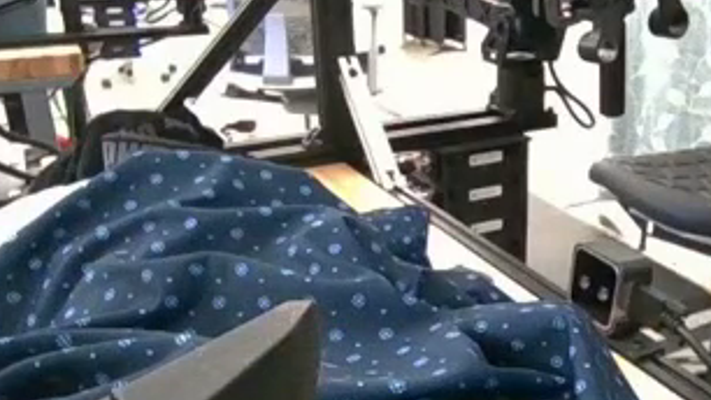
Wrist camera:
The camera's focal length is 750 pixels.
### How far back from the lens is the point at 266,203 (m)? Round it.
The camera is 0.43 m from the point at 266,203.

### What distance separates the point at 365,126 from the camera (m)? Round it.
I'd say 0.80 m.

### Out of the point at 298,247 and the point at 707,201, which one is the farther away?
My answer is the point at 707,201.

### I want to know how far the point at 523,19 is from the camera. Give it in m. Round it.
Somewhere near 0.93 m.

